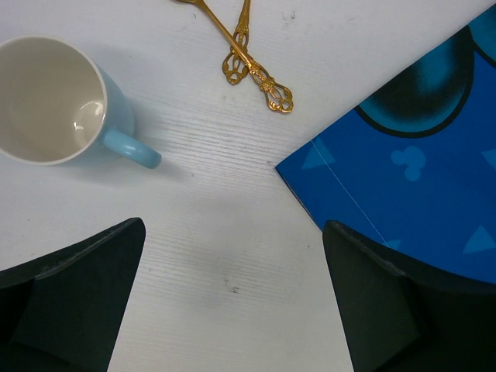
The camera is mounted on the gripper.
Q1. If we keep only the pixel columns to the right of the gold spoon at (277, 94)'s center, is the mug at (64, 108)'s center kept? Format: JSON
A1. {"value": "no"}

Q2. If the mug at (64, 108) is tapped gently on its left side as the camera sees it, so it shifts a bit, are the gold spoon at (277, 94) and the mug at (64, 108) closer together or further apart afterwards? Format: JSON
A2. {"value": "closer together"}

